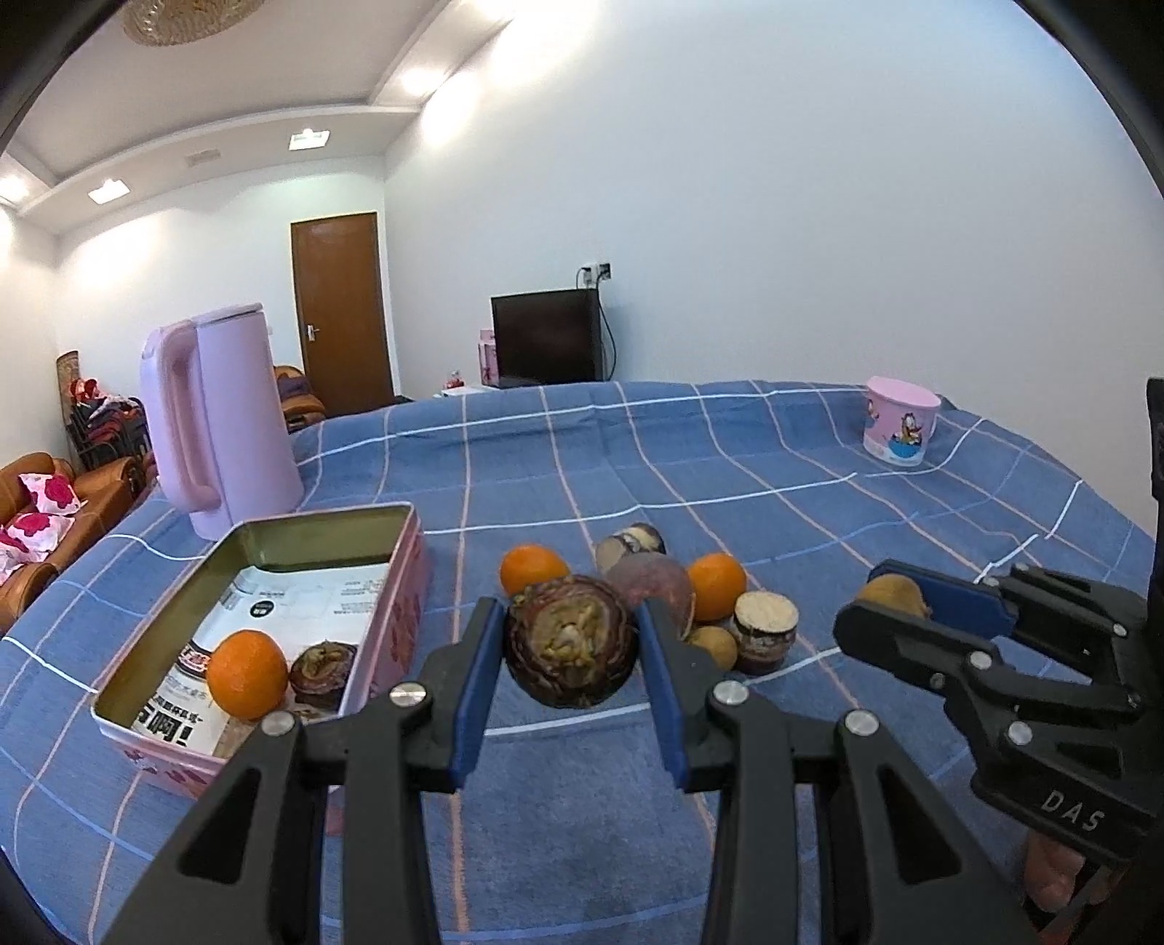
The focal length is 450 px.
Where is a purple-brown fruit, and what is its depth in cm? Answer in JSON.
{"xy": [572, 641], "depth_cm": 10.5}
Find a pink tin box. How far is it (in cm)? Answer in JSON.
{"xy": [377, 546], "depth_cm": 28.6}
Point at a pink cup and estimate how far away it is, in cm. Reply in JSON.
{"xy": [903, 411], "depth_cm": 39.5}
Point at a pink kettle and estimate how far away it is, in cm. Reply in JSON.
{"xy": [220, 437], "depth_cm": 30.7}
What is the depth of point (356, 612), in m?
0.244
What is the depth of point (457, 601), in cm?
25.6
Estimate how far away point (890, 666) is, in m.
0.095
